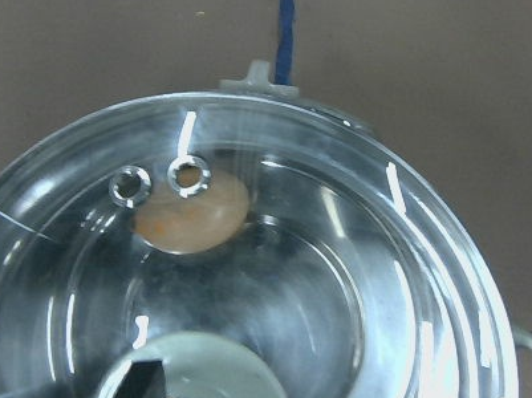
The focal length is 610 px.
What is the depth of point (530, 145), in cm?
37.4
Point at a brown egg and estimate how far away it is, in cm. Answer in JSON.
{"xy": [181, 226], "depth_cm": 31.4}
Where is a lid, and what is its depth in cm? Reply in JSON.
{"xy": [242, 219], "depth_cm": 32.2}
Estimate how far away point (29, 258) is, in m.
0.279
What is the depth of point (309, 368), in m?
0.342
